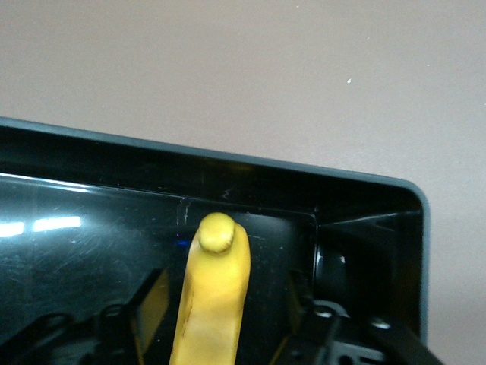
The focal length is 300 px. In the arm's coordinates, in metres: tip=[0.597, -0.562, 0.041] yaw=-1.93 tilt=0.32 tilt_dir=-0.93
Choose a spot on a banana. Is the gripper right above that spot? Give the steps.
Banana: pixel (216, 289)
Where the gripper would land: (226, 297)
Error right in the picture ≈ -0.007 m
Error up in the picture ≈ 0.006 m
Picture right, in the arm's axes = (cos(yaw), sin(yaw)) = (cos(-1.93), sin(-1.93)) = (-0.352, -0.936)
Picture up, in the arm's axes = (-sin(yaw), cos(yaw)) = (0.936, -0.352)
Move = error right * picture right + error up * picture up = -0.007 * (-0.352, -0.936) + 0.006 * (0.936, -0.352) = (0.008, 0.004) m
Target = tip + move = (0.597, -0.562) + (0.008, 0.004) = (0.605, -0.558) m
Distance to move = sqrt(0.008^2 + 0.004^2) = 0.009 m
Lined up (within 0.02 m)? 0.009 < 0.02, so yes
